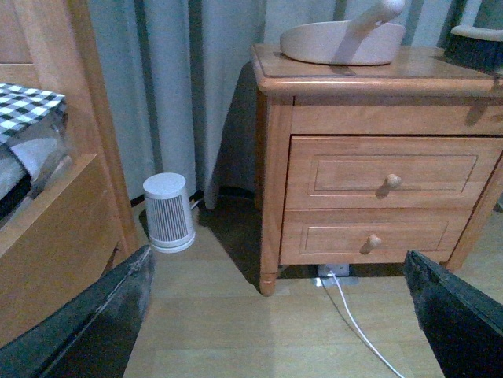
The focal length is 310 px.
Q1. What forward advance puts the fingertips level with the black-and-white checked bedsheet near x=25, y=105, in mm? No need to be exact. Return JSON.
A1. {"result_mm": 325}

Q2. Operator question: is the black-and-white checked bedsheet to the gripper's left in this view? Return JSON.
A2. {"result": true}

